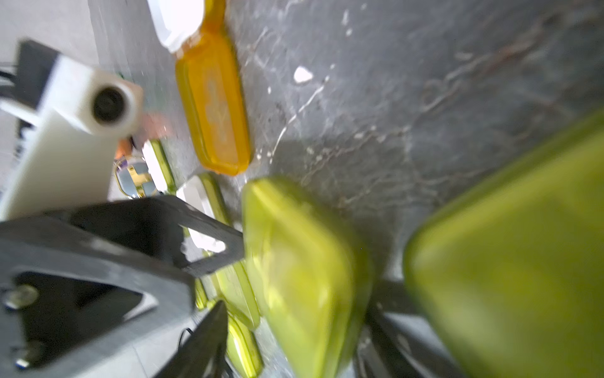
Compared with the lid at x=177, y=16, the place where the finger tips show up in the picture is lower.
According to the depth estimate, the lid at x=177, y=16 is 0.11 m from the camera.
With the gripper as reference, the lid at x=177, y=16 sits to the left.
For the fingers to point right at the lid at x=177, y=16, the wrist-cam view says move up.
